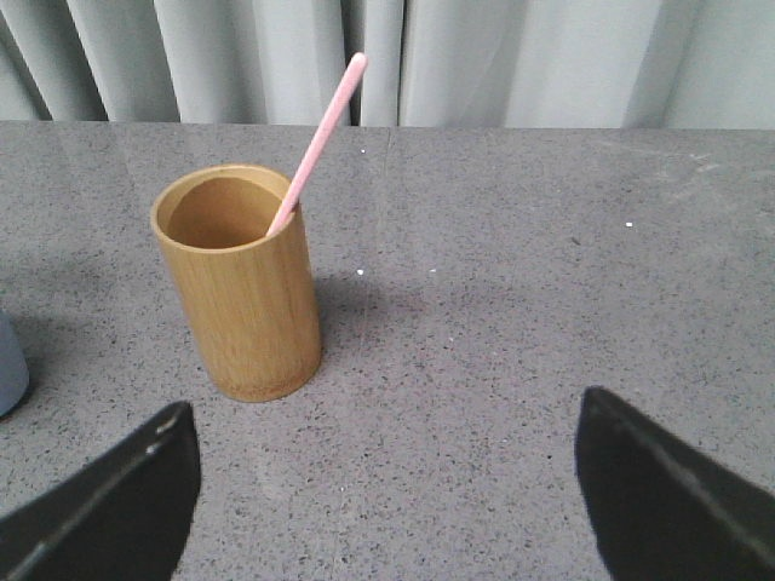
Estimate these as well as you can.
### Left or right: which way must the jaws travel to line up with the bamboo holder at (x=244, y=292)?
left

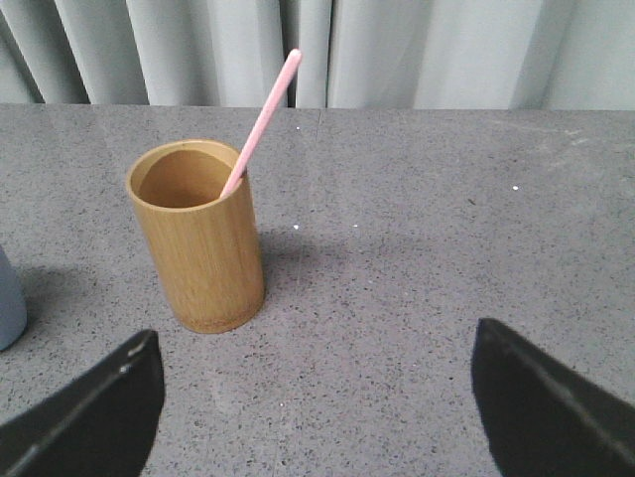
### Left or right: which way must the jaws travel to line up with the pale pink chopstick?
left

